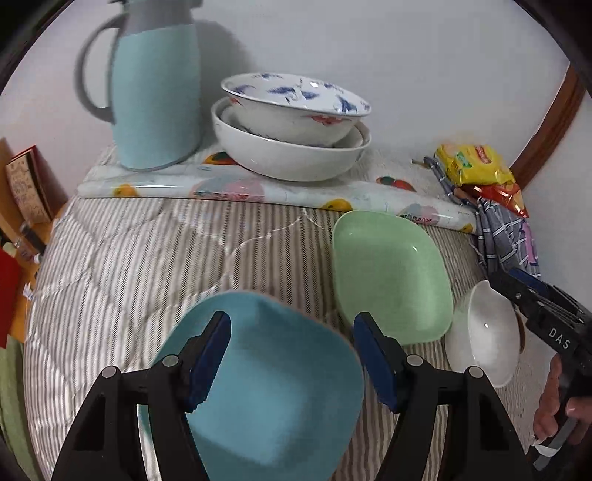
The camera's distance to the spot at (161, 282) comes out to 178 mm.
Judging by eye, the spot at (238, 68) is 245 mm from the camera.
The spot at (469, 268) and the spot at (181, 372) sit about 378 mm from each other.
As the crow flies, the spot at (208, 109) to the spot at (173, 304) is 309 mm.
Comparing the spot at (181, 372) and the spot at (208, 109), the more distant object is the spot at (208, 109).
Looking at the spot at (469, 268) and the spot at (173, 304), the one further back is the spot at (469, 268).
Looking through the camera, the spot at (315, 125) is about 187 mm away.
